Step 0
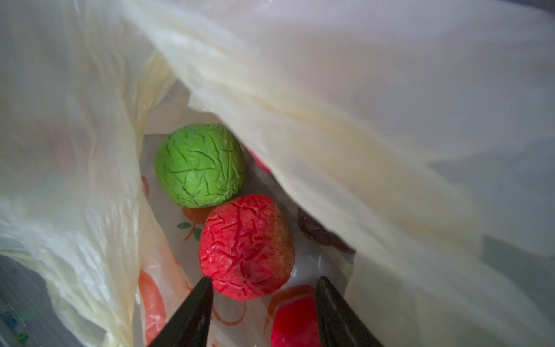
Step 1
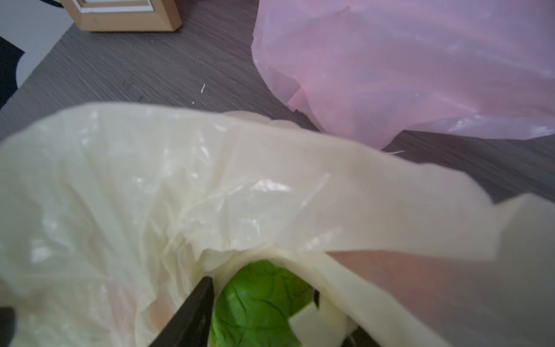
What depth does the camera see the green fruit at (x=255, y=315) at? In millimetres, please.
85 millimetres
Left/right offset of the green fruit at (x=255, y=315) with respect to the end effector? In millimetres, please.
left 7 millimetres
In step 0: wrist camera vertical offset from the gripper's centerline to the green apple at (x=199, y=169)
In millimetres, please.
up 37 millimetres
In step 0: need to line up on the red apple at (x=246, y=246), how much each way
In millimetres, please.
left 14 millimetres; up 6 millimetres
